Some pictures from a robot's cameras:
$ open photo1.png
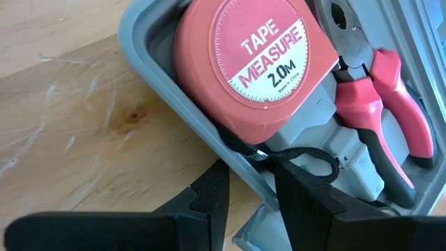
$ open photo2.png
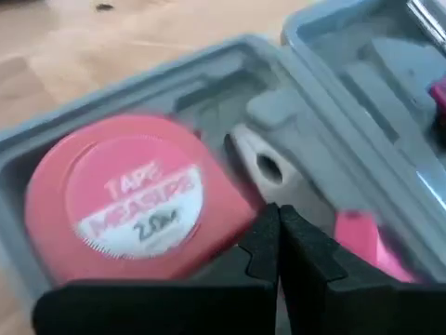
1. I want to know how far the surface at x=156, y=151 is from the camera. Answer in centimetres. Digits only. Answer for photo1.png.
10
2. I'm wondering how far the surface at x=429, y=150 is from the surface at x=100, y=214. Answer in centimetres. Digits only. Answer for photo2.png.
15
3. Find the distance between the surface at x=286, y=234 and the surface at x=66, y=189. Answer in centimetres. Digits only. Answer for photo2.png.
6
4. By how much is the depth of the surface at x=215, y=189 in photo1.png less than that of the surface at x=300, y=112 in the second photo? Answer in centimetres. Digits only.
6
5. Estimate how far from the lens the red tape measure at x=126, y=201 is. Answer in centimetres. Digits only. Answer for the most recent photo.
9
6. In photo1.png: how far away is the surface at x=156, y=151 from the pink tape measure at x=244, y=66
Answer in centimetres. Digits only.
5
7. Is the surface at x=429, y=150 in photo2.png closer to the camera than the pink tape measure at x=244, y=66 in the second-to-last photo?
no
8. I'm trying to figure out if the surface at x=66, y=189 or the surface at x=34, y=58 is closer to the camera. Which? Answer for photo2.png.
surface at x=66, y=189
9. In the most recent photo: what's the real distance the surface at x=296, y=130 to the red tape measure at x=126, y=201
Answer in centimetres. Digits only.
7
